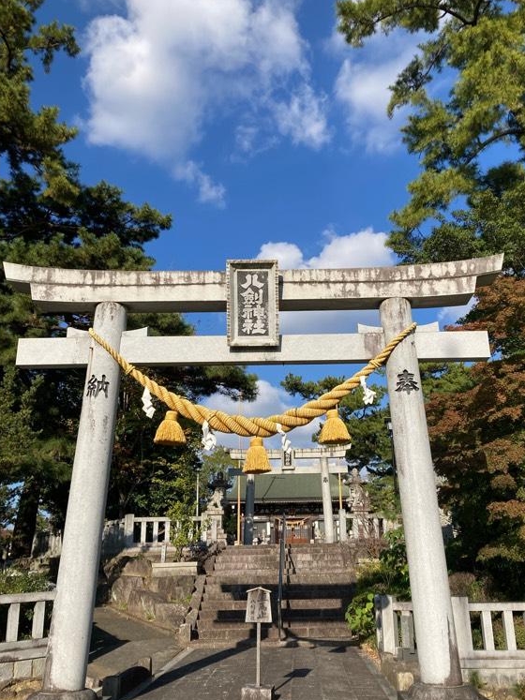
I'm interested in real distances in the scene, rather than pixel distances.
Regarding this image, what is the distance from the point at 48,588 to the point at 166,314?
8.30m

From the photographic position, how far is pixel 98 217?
17.0m

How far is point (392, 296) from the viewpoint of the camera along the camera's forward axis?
6.48 m

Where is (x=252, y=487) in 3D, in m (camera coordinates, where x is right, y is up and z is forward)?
(-0.42, -5.99, 20.42)

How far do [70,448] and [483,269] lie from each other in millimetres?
11955

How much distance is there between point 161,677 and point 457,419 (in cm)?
639

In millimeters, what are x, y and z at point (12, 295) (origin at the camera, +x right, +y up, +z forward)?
(-7018, 1518, 13643)

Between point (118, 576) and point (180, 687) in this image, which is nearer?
point (180, 687)

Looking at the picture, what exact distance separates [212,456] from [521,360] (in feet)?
40.7

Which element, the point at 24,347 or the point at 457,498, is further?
the point at 457,498

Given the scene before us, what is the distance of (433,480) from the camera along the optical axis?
563cm

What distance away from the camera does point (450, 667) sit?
501 cm

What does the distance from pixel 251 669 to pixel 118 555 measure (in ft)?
26.6

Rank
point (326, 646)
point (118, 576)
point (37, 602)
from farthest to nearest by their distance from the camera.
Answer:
point (118, 576), point (326, 646), point (37, 602)

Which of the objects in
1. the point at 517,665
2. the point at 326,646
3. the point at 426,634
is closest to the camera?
the point at 426,634

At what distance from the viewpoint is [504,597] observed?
27.8 feet

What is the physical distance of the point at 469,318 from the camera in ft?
36.5

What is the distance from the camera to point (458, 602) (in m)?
6.16

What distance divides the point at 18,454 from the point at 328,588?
322 inches

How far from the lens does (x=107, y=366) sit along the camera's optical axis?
639cm

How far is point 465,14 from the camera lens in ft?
50.1

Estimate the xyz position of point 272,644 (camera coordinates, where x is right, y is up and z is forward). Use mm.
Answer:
(208, -6183, 9722)

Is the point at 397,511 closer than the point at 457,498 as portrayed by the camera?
No
